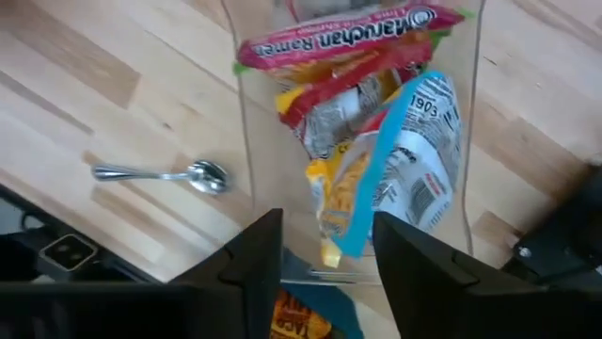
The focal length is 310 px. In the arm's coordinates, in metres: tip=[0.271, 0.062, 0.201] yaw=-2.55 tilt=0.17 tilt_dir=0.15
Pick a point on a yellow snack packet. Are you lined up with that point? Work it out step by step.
Yellow snack packet: at (335, 203)
Going straight down, the gripper lands at: (337, 175)
Error right in the image: about 0.000 m
Error up in the image: about -0.013 m
Image right, in the arm's axes = (cos(yaw), sin(yaw)) = (cos(-2.55), sin(-2.55)) = (-0.830, -0.558)
Image up, in the arm's axes = (-sin(yaw), cos(yaw)) = (0.558, -0.830)
Move = error right * image right + error up * image up = 0.000 * (-0.830, -0.558) + (-0.013) * (0.558, -0.830) = (-0.007, 0.011) m
Goal = tip + move = (0.271, 0.062) + (-0.007, 0.011) = (0.264, 0.073) m
Length of the move = sqrt((-0.007)^2 + 0.011^2) = 0.013 m
Lined up (within 0.02 m)? 0.013 < 0.02, so yes
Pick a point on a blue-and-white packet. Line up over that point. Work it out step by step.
Blue-and-white packet: at (419, 154)
Going straight down, the gripper lands at: (337, 175)
Error right in the image: about 0.041 m
Error up in the image: about 0.013 m
Image right, in the arm's axes = (cos(yaw), sin(yaw)) = (cos(-2.55), sin(-2.55)) = (-0.830, -0.558)
Image up, in the arm's axes = (-sin(yaw), cos(yaw)) = (0.558, -0.830)
Move = error right * image right + error up * image up = 0.041 * (-0.830, -0.558) + 0.013 * (0.558, -0.830) = (-0.027, -0.034) m
Goal = tip + move = (0.271, 0.062) + (-0.027, -0.034) = (0.244, 0.028) m
Length of the move = sqrt((-0.027)^2 + (-0.034)^2) = 0.043 m
Lined up already (within 0.02 m)? 0.043 >= 0.02, so no
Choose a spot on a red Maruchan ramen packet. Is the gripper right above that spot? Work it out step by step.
Red Maruchan ramen packet: at (353, 30)
Going straight down, the gripper lands at: (337, 175)
Error right in the image: about 0.005 m
Error up in the image: about 0.077 m
Image right, in the arm's axes = (cos(yaw), sin(yaw)) = (cos(-2.55), sin(-2.55)) = (-0.830, -0.558)
Image up, in the arm's axes = (-sin(yaw), cos(yaw)) = (0.558, -0.830)
Move = error right * image right + error up * image up = 0.005 * (-0.830, -0.558) + 0.077 * (0.558, -0.830) = (0.039, -0.067) m
Goal = tip + move = (0.271, 0.062) + (0.039, -0.067) = (0.310, -0.005) m
Length of the move = sqrt(0.039^2 + (-0.067)^2) = 0.078 m
Lined up (within 0.02 m)? 0.078 >= 0.02, so no
